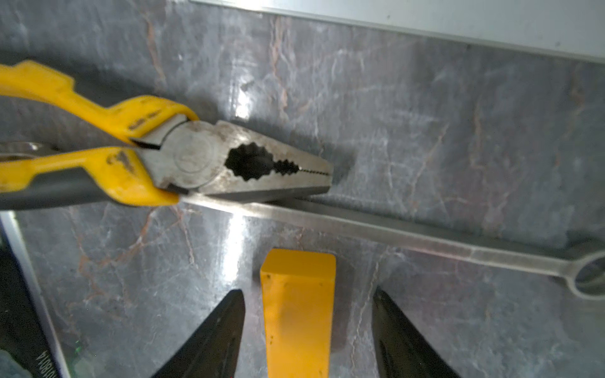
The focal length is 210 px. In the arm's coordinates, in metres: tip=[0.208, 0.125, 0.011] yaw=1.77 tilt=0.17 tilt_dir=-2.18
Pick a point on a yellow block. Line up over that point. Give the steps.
Yellow block: pixel (297, 273)
Going straight down, the gripper lands at: (305, 302)
Offset right in the image: about -0.002 m
Offset up in the image: about 0.022 m
Image right, in the arm's axes = (cos(yaw), sin(yaw)) = (cos(1.77), sin(1.77)) = (-0.198, 0.980)
Image up, in the arm's axes = (-sin(yaw), cos(yaw)) = (-0.980, -0.198)
Move = offset right * image right + offset up * image up = -0.002 * (-0.198, 0.980) + 0.022 * (-0.980, -0.198) = (-0.021, -0.006) m
New position = tip + move = (0.208, 0.125) + (-0.021, -0.006) = (0.187, 0.119) m
Length of the move = sqrt((-0.021)^2 + (-0.006)^2) = 0.022 m
Already lined up (within 0.02 m)? 0.022 >= 0.02, so no
